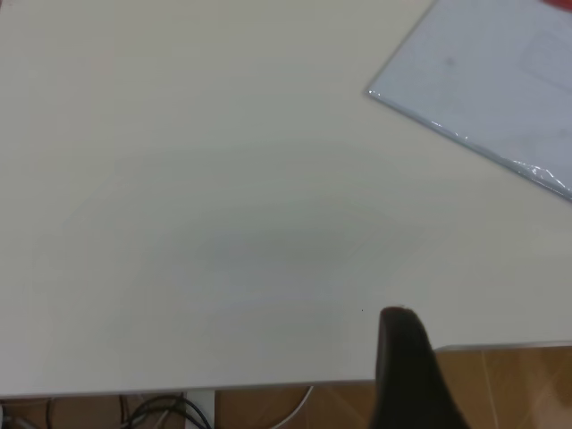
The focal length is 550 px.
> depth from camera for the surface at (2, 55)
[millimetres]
Approx. 587 mm
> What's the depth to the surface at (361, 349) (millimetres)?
Approx. 447 mm
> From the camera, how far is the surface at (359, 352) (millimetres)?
Approx. 446 mm
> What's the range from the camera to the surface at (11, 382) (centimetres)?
Approx. 43.5 cm
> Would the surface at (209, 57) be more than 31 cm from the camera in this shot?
Yep
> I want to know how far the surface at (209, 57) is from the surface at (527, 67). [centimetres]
Approx. 33.1 cm
